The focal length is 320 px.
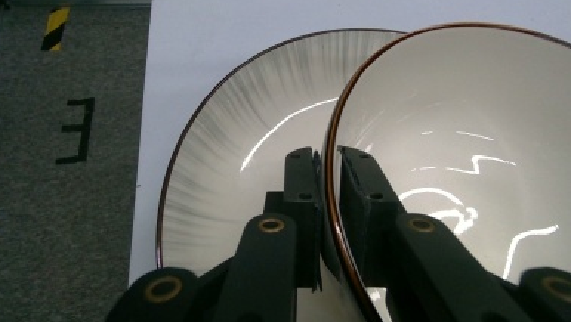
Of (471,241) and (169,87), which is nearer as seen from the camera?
(471,241)

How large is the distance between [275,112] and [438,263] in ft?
0.360

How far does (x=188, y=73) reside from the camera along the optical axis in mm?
175

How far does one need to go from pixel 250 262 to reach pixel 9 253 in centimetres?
87.3

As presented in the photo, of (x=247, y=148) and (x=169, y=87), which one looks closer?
(x=247, y=148)

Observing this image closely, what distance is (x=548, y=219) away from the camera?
0.376ft

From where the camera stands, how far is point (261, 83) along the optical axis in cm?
14.5

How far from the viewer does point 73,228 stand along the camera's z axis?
0.724 m

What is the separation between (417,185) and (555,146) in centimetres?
4.8

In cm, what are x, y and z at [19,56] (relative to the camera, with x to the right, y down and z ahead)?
(-74.8, -29.5, 91.7)

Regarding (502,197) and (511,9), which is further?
(511,9)

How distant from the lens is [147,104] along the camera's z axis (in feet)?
0.540

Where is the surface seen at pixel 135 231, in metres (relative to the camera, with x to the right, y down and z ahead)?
(-0.062, 0.029, 0.135)

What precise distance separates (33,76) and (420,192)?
1.095 m

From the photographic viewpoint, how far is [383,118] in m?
0.117

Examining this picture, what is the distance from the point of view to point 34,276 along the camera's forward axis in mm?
678

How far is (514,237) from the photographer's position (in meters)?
0.116

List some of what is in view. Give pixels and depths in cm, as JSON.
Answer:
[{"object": "bowl", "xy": [482, 149], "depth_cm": 12.5}, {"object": "plate", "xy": [240, 149], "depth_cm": 14.2}]
